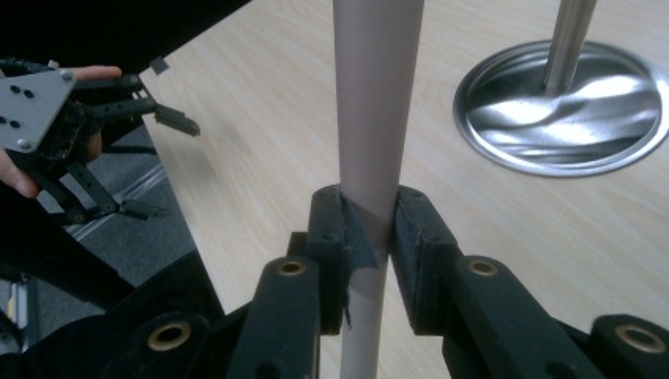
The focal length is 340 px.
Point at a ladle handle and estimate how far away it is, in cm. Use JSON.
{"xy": [556, 75], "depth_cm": 26.3}
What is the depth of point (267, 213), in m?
0.292
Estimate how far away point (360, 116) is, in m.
0.071
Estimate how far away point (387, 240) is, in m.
0.100
